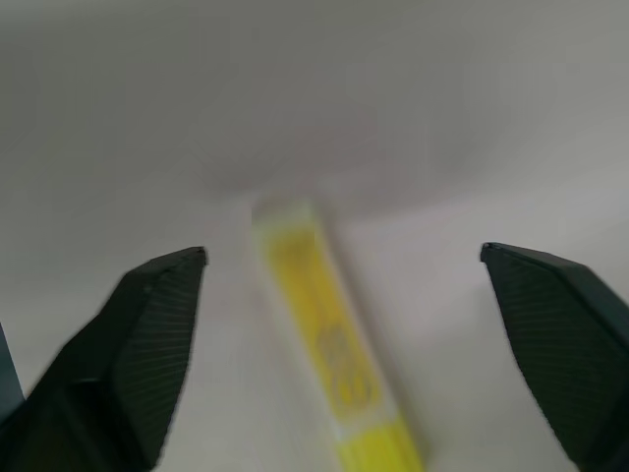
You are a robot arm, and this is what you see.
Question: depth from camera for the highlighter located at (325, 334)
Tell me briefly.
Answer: About 12.6 centimetres.

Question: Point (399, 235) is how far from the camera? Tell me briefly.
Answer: That's 13.0 centimetres.

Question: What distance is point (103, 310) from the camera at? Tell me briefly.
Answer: Roughly 6.5 centimetres from the viewpoint.

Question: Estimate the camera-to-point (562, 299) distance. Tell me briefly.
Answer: It's roughly 7.0 centimetres from the lens.

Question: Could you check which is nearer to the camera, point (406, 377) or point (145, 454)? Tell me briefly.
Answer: Pretty sure it's point (145, 454).

